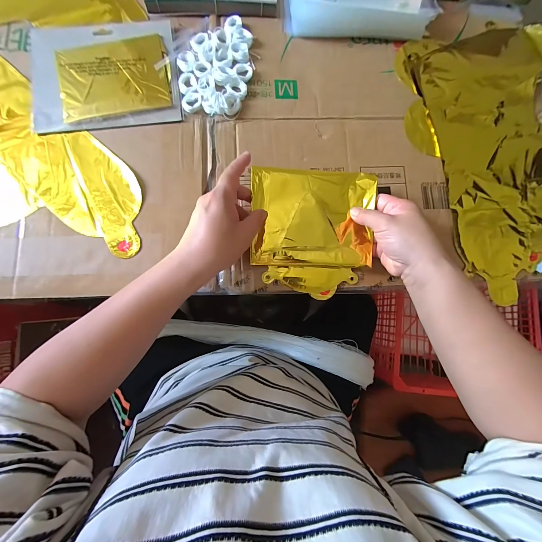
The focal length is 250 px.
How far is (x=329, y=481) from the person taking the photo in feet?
0.625

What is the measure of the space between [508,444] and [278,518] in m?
0.219

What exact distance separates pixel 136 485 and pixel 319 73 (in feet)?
1.690

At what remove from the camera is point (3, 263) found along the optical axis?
0.318 m

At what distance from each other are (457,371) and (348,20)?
510mm

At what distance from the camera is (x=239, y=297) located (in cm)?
106.8

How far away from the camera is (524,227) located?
0.358m

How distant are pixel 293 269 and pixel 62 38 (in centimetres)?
47.8

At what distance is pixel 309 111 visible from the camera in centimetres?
36.6

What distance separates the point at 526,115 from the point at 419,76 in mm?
165

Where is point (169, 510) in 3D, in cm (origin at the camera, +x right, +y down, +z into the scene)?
(-6.5, 15.2, 15.9)

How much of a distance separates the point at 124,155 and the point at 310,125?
0.860 ft

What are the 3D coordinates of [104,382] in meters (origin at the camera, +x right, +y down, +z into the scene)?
(-0.164, 0.110, 0.247)

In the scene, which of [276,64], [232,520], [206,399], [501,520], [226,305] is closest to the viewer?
[232,520]

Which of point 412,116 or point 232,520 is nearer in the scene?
point 232,520

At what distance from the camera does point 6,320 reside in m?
0.713

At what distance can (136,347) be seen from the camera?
0.261 m

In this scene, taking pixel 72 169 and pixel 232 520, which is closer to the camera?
pixel 232 520

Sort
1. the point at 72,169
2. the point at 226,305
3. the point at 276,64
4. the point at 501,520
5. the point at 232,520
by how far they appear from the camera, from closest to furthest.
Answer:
the point at 232,520 < the point at 501,520 < the point at 72,169 < the point at 276,64 < the point at 226,305

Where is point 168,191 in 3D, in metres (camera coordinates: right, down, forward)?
(-0.139, -0.108, 0.340)

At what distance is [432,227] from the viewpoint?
0.356 meters

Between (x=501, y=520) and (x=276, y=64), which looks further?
(x=276, y=64)

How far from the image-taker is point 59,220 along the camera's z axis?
327 mm
